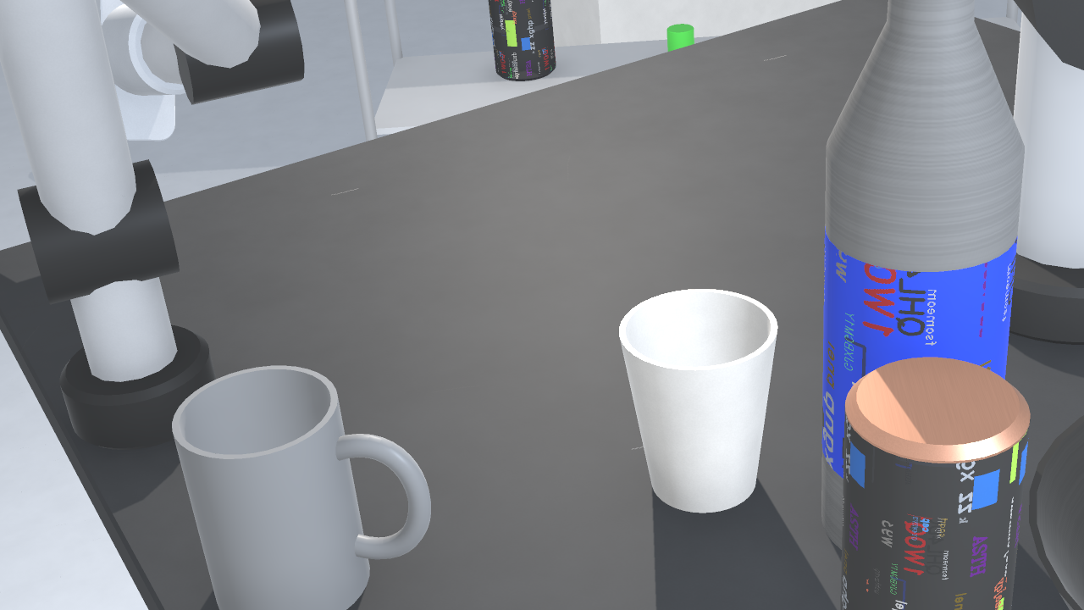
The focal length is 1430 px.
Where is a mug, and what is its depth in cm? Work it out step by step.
Pixel: (287, 493)
Opposite edges: (194, 515), (413, 458)
Size in the image = sqrt((413 - 194)^2 + (515 - 458)^2) = 226 px
Physical size ≈ 9.6 cm
Depth = focal length * physical size / size in the image = 1430 * 9.6 / 226 = 60.7 cm
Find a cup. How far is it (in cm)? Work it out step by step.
Pixel: (703, 403)
Opposite edges: (673, 506), (703, 289)
Size in the image = sqrt((703 - 673)^2 + (506 - 289)^2) = 219 px
Physical size ≈ 10.4 cm
Depth = focal length * physical size / size in the image = 1430 * 10.4 / 219 = 67.9 cm
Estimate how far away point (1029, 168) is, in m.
0.765
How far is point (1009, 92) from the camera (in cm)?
107.7
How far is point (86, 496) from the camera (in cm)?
183.9
